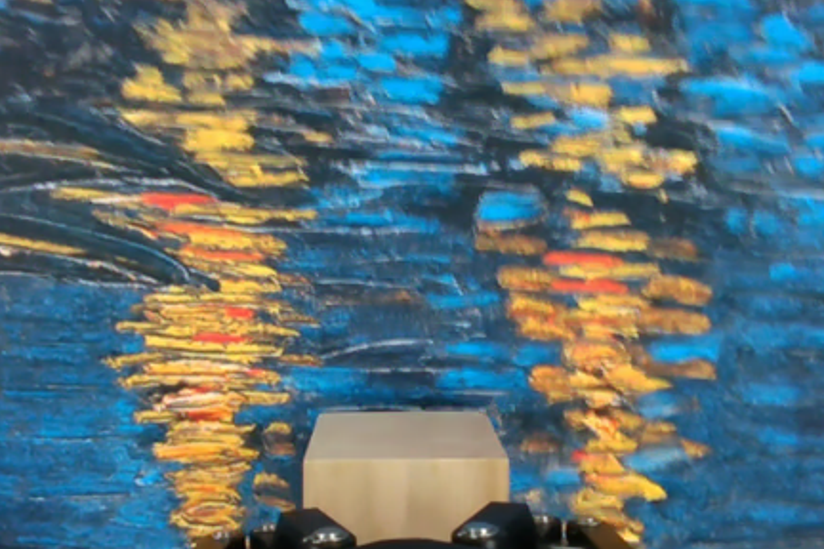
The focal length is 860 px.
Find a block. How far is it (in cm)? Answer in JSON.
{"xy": [405, 467], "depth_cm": 21.3}
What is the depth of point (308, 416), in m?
0.310
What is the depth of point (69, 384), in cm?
31.1
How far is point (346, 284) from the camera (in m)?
0.309
